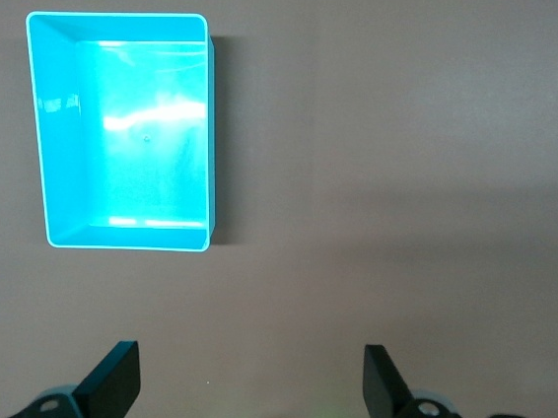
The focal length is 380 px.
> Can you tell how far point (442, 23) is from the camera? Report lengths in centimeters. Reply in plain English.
From where the picture was taken, point (442, 23) is about 59.0 cm away.
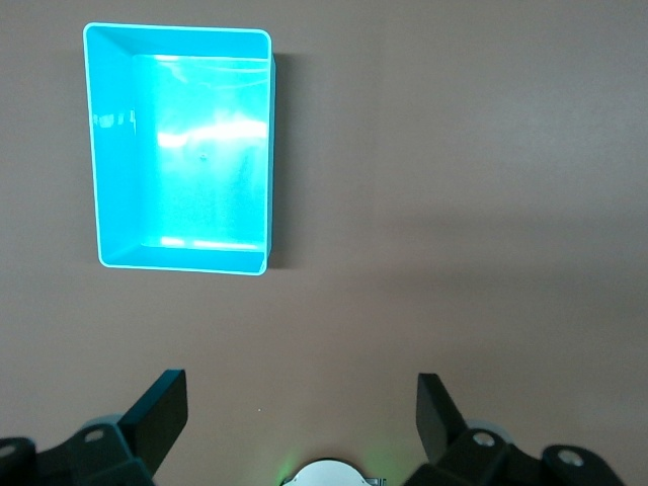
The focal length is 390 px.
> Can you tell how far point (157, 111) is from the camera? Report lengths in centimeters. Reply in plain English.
From where the picture was taken, point (157, 111) is about 60.8 cm away.
